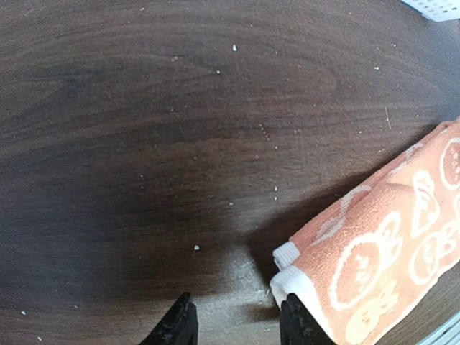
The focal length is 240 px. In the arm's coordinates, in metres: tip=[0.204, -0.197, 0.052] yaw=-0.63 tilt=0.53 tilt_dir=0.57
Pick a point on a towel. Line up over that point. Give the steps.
Towel: at (368, 258)
Spot straight below the gripper: (222, 272)
Gap right in the image: about 0.080 m
Gap up in the image: about 0.010 m
Image right, in the arm's axes = (cos(yaw), sin(yaw)) = (cos(-0.63), sin(-0.63)) = (0.808, -0.589)
Image up, in the arm's axes = (-sin(yaw), cos(yaw)) = (0.589, 0.808)
Move = gap right * image right + gap up * image up = 0.080 * (0.808, -0.589) + 0.010 * (0.589, 0.808) = (0.071, -0.039) m
New position = tip + move = (0.204, -0.197) + (0.071, -0.039) = (0.275, -0.236) m
Length of the move = sqrt(0.071^2 + (-0.039)^2) = 0.081 m
Lined up before moving (within 0.02 m)? 0.081 >= 0.02, so no
